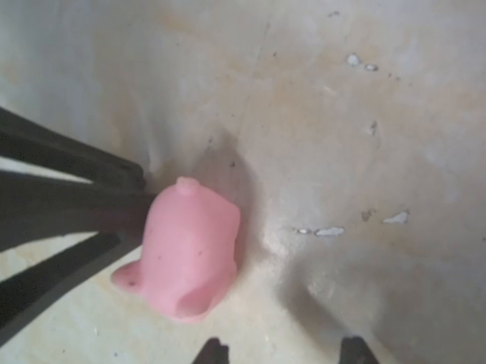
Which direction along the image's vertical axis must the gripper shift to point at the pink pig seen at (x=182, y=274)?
To aim directly at the pink pig seen at (x=182, y=274), the end effector must shift, in its own camera frame, up.

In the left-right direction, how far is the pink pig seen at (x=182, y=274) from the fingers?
The lateral offset of the pink pig seen at (x=182, y=274) from the gripper fingertips is 37 millimetres to the left.

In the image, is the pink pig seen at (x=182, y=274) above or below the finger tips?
In the image, the pink pig seen at (x=182, y=274) is above the finger tips.

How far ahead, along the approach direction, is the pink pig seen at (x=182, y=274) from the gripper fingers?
Projected onto the approach axis, the distance from the fingertips to the pink pig seen at (x=182, y=274) comes to 12 millimetres.

